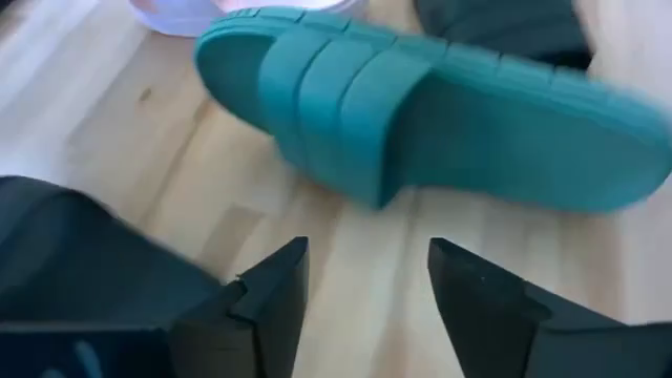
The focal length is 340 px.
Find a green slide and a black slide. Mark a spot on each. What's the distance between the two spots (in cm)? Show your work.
Green slide: at (393, 109), depth ≈ 15.4 cm
Black slide: at (523, 27), depth ≈ 22.4 cm
Difference across the image ≈ 12.2 cm
Depth difference = 22.4 - 15.4 = 7.0 cm
Total distance = √(difference across the image² + depth difference²) = √(12.2² + 7.0²) = 14.1 cm
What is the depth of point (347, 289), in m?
0.213
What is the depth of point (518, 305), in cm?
6.3
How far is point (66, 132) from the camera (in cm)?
30.2
